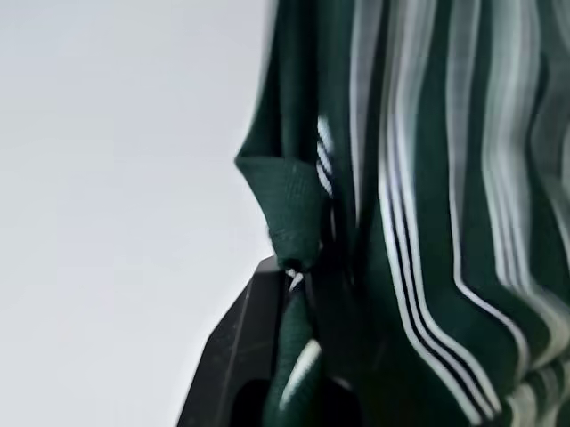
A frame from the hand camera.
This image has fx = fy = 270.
Query: quick check: the spot at (x=248, y=286) or the spot at (x=415, y=84) closer to cam?
Result: The spot at (x=248, y=286).
Query: Tell me if the spot at (x=556, y=280) is beyond 6 cm from the camera.
Result: Yep.
Query: Of the spot at (x=399, y=388) and the spot at (x=407, y=80), which is a longer way from the camera?
Result: The spot at (x=407, y=80).
Query: please estimate depth for the spot at (x=414, y=27)
Result: 12.8 cm.
Query: What's the camera depth reading for the spot at (x=525, y=51)?
Result: 13.3 cm.
Query: Not the pixel distance, the real one: how far is the spot at (x=556, y=280) from the spot at (x=399, y=388)?
Result: 13.4 cm.
